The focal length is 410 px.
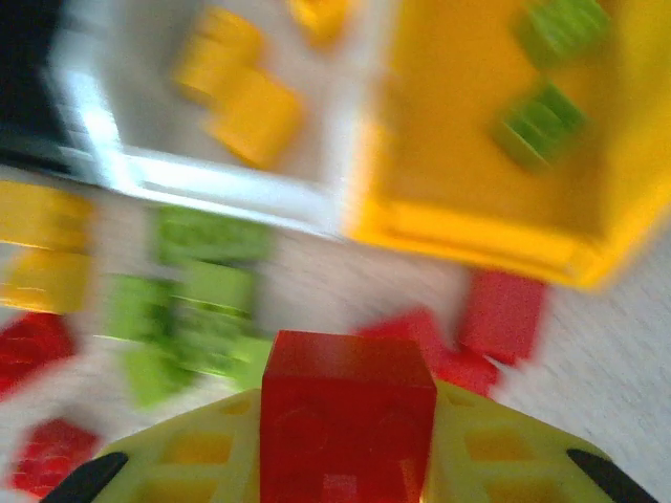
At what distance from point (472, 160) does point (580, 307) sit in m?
0.097

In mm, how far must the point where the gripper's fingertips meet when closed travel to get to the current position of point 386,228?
107

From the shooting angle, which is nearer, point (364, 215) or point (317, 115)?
point (364, 215)

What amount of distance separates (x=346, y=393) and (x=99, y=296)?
0.712 ft

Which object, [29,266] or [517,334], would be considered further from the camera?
[29,266]

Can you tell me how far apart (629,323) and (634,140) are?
10.0cm

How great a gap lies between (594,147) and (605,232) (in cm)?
5.1

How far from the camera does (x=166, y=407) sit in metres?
0.226

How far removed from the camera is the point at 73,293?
221 mm

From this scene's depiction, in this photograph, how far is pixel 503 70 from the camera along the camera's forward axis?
0.226 meters

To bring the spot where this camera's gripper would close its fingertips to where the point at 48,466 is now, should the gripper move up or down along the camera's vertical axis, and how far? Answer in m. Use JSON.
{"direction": "down", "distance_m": 0.073}

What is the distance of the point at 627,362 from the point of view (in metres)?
0.213

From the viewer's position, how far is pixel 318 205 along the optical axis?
0.188m

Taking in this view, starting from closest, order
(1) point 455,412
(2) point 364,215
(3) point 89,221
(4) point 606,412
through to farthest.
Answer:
(1) point 455,412, (2) point 364,215, (4) point 606,412, (3) point 89,221

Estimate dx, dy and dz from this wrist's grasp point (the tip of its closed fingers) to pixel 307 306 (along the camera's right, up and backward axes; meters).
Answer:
(-0.017, 0.007, -0.132)

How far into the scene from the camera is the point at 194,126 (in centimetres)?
23.4

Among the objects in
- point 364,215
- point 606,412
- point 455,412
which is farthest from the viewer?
point 606,412

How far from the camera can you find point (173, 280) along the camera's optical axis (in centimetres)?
22.8

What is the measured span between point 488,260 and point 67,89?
0.196 metres

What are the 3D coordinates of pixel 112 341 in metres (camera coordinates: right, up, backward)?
(-0.127, -0.048, -0.231)

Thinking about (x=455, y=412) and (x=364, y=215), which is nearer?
(x=455, y=412)

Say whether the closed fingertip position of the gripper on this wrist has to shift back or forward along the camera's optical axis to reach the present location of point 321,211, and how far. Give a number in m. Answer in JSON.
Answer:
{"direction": "forward", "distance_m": 0.095}

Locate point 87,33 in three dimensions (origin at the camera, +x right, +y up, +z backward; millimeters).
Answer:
(-99, 88, -160)

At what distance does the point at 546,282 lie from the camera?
0.189 m

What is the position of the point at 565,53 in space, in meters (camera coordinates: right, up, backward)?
(0.118, 0.104, -0.210)

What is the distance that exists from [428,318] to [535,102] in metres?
0.121

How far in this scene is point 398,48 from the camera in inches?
6.00
